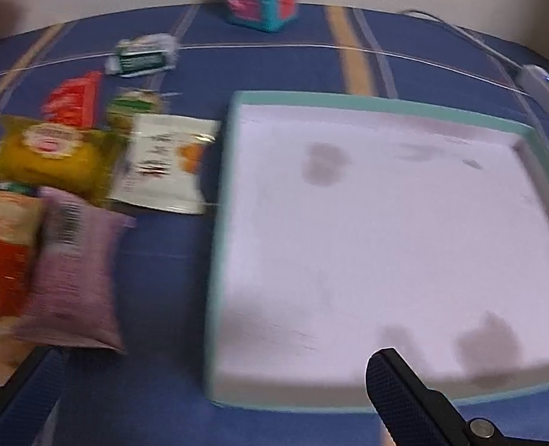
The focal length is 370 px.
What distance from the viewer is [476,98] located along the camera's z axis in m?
0.352

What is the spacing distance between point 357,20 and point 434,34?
0.385 feet

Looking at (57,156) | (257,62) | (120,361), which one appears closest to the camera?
(120,361)

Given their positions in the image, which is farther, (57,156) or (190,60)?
(190,60)

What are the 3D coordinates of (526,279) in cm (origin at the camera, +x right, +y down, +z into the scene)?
(19.4, 3.8, 22.8)

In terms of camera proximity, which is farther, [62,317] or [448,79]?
[448,79]

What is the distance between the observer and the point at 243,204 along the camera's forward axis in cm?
25.2

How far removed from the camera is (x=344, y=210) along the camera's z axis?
0.827 ft

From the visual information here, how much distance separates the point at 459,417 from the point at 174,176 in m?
0.221

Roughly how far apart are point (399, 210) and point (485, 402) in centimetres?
14.5

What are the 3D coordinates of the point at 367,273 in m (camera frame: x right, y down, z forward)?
(0.059, 0.031, 0.226)

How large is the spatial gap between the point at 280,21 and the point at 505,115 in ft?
0.944

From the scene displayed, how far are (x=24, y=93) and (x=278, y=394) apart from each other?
0.418 meters

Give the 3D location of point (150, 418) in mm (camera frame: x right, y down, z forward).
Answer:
(-63, 106, 168)

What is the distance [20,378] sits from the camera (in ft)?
0.226

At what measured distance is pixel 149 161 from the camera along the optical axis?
248mm

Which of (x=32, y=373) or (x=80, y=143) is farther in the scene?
(x=80, y=143)

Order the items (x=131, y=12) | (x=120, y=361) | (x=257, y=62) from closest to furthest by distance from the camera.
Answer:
1. (x=120, y=361)
2. (x=257, y=62)
3. (x=131, y=12)

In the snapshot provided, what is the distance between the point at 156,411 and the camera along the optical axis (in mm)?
171

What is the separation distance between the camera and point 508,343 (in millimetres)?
201

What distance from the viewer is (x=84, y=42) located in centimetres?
40.7

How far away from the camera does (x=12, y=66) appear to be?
1.277ft

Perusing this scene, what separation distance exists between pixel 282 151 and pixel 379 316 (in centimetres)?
14.3
